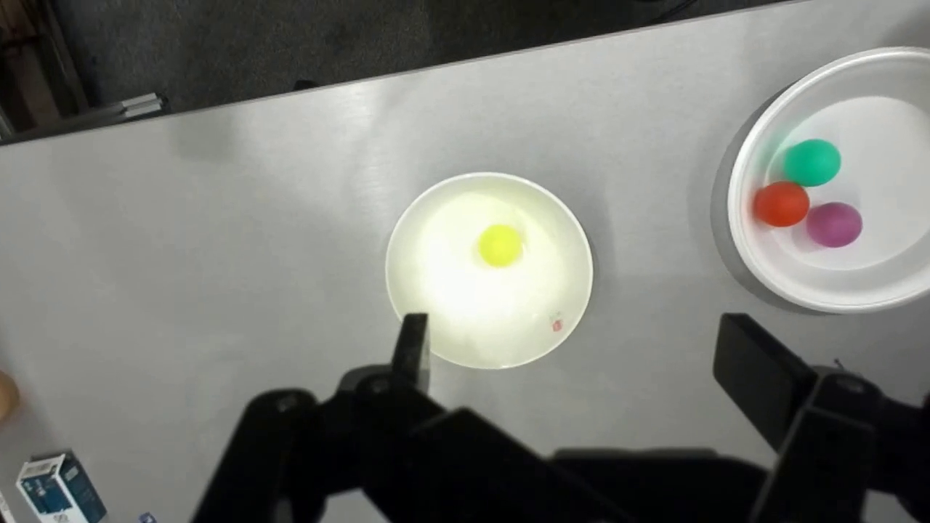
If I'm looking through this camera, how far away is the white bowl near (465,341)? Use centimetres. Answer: Roughly 50.0 cm from the viewpoint.
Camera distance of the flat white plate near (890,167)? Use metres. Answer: The flat white plate near (890,167) sits about 0.463 m away.
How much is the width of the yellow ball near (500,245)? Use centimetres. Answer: The yellow ball near (500,245): about 4.1 cm.
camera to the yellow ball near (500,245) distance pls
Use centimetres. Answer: It's roughly 48.4 cm from the lens.
